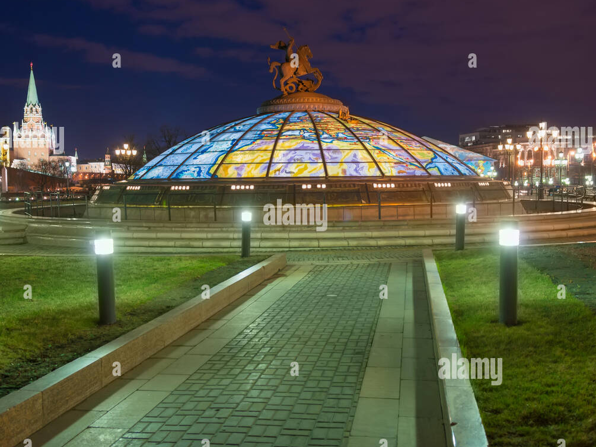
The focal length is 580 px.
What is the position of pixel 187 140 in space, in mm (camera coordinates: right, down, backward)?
(-5537, -4126, -29159)

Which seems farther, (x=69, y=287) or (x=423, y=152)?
(x=423, y=152)

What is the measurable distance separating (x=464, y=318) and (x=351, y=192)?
13.9 metres

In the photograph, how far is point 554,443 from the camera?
3.54 meters

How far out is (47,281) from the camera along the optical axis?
9276mm

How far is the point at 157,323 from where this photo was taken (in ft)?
20.9

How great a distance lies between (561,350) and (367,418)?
7.16 feet

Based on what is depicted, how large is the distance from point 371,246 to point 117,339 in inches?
416

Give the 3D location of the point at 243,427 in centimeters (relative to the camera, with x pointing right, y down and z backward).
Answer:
(-40, 151, -426)

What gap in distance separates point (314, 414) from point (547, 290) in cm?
497

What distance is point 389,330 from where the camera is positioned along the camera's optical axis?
7.11 m

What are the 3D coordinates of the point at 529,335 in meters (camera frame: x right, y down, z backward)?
(2.36, 1.15, -5.91)

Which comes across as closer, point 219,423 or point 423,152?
point 219,423

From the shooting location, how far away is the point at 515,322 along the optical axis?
21.0ft

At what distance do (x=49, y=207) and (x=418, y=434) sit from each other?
28.2m

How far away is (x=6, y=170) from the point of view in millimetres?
64896

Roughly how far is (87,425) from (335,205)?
16.3m

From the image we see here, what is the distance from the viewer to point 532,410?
4040 mm

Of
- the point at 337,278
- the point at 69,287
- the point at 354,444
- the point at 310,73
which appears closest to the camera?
the point at 354,444

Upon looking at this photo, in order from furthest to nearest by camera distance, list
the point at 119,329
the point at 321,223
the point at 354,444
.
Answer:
1. the point at 321,223
2. the point at 119,329
3. the point at 354,444

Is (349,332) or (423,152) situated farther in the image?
(423,152)

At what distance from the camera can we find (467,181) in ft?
76.9

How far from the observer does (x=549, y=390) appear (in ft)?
14.6
